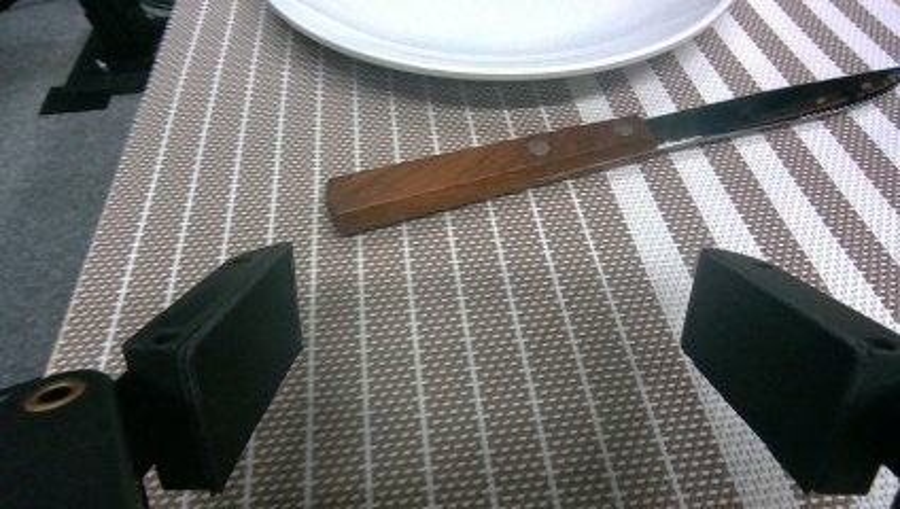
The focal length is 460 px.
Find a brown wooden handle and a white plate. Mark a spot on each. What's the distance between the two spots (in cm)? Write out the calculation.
Brown wooden handle: pixel (378, 196), depth: about 12.8 cm
White plate: pixel (476, 39), depth: about 17.6 cm
Gap across the image: about 7.3 cm
Depth gap = 17.6 - 12.8 = 4.8 cm
Distance = sqrt(gap across the image^2 + depth gap^2) = sqrt(7.3^2 + 4.8^2) = 8.7 cm
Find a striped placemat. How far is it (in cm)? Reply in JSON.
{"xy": [495, 387], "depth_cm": 10.8}
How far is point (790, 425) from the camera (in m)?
0.071
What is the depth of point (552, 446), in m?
0.101
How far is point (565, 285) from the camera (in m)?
0.122
